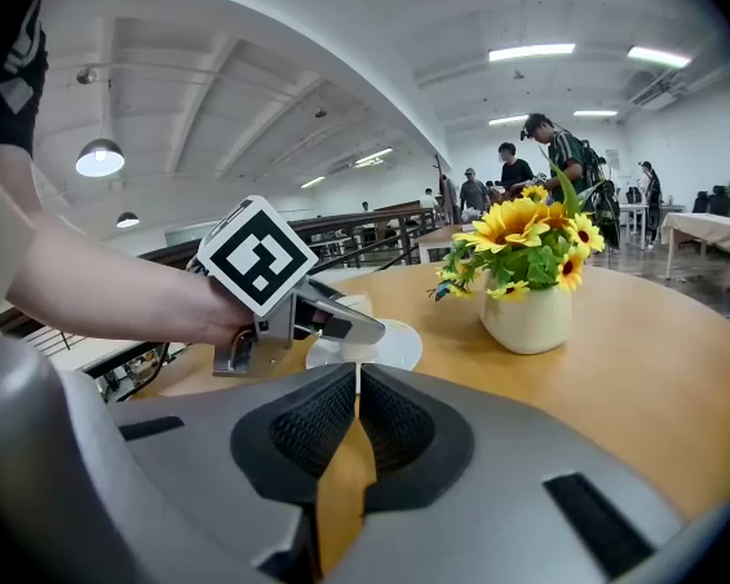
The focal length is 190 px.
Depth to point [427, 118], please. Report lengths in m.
2.7
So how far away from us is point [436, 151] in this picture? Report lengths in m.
3.1
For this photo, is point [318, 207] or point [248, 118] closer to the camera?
point [248, 118]
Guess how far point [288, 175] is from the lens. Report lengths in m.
5.8
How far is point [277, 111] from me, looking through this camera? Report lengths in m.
2.7
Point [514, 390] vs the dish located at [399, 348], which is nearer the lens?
point [514, 390]
